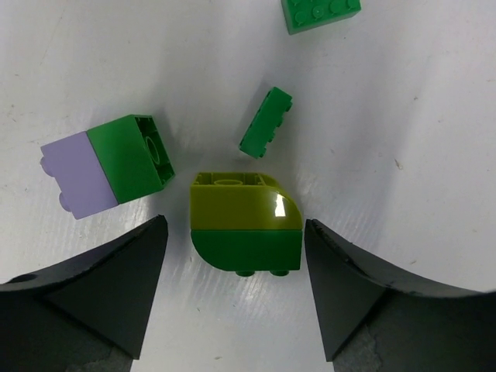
<question>If the small green lego located at 266,122 were turned to face the lilac-and-green lego located at 105,167, would it be facing to the right or left in the photo?</question>
<answer>left</answer>
<question>If the camera pans left, does the lilac-and-green lego located at 105,167 leave the frame later or earlier than whatever is at the centre right now?</question>
<answer>later</answer>
